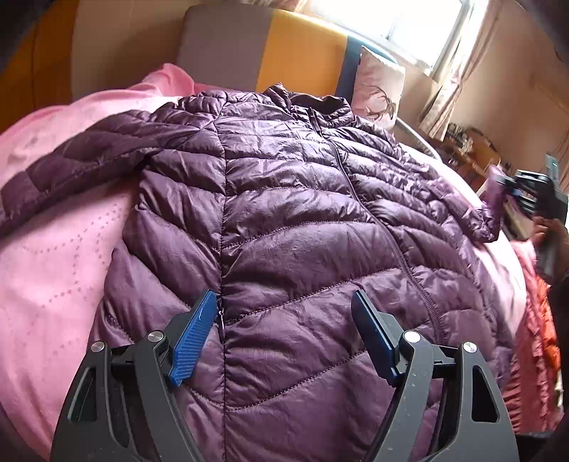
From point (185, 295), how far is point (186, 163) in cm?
12.0

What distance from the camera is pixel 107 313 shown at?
85 mm

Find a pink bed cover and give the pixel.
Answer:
(53, 270)

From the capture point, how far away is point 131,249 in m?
0.12

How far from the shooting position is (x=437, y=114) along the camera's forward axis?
3.893ft

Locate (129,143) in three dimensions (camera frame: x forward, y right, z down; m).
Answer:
(0.163, -0.155, -0.093)

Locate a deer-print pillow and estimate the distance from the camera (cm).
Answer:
[377, 92], 81.5 cm

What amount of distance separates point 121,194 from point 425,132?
74.20 inches

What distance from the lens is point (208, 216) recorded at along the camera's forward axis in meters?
0.14

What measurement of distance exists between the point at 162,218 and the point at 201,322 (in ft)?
0.27

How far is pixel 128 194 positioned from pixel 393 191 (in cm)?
29.0

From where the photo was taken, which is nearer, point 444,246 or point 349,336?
point 349,336

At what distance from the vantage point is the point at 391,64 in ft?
2.49

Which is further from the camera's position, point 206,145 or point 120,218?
point 206,145

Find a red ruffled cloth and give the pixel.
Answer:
[537, 320]

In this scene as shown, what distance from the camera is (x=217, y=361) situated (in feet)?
0.31

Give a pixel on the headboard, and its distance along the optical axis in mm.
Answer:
(285, 53), 706 mm

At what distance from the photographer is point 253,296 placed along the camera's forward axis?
12.2cm

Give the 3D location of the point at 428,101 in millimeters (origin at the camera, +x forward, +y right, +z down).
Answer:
(1231, 1149, -1091)

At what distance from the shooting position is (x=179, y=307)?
0.10m

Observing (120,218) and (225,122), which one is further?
(225,122)

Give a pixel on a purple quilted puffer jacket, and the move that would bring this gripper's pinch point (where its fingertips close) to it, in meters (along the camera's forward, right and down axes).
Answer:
(292,213), offset (0.037, 0.006, -0.053)
